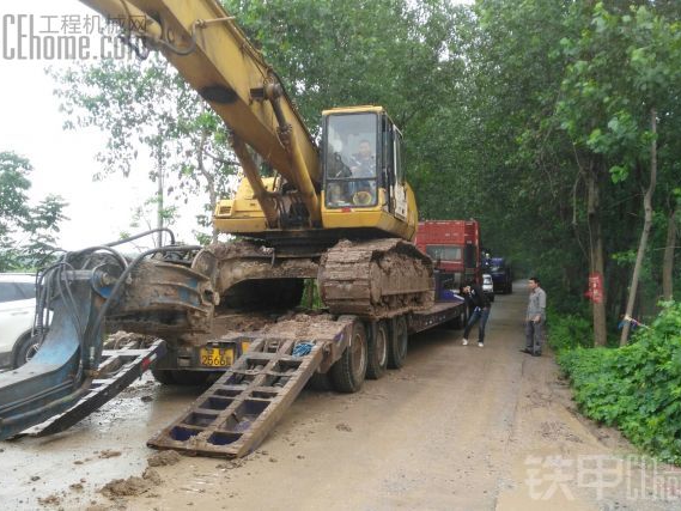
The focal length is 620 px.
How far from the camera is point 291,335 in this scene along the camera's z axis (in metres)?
7.12

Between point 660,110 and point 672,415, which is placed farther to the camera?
point 660,110

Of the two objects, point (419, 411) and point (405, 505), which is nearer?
point (405, 505)

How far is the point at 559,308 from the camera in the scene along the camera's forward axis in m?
21.0

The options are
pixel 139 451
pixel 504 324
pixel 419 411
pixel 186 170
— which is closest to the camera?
pixel 139 451

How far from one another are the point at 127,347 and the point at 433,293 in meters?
6.84

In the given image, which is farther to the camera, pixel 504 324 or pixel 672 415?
pixel 504 324

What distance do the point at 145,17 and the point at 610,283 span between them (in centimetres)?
1673

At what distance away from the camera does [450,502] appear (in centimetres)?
447

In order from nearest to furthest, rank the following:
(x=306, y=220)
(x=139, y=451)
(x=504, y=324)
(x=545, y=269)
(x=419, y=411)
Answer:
1. (x=139, y=451)
2. (x=419, y=411)
3. (x=306, y=220)
4. (x=504, y=324)
5. (x=545, y=269)

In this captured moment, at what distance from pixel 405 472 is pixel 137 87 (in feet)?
43.0

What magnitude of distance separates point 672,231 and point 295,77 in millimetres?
8383

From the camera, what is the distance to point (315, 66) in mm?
13854

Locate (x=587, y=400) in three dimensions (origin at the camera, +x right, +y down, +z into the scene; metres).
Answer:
(3.01, 1.77, 7.52)

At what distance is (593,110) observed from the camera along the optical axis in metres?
9.68

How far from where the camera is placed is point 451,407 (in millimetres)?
7568

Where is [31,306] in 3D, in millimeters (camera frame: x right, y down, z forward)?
(-4544, 757, 9100)

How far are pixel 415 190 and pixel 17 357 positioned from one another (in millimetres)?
15984

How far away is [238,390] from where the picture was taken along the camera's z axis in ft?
20.0

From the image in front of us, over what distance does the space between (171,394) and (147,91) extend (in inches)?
392

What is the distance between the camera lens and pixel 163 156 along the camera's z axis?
16.5m

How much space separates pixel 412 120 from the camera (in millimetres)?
20504

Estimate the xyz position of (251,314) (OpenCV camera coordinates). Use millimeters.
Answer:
(-1331, 882, 9280)
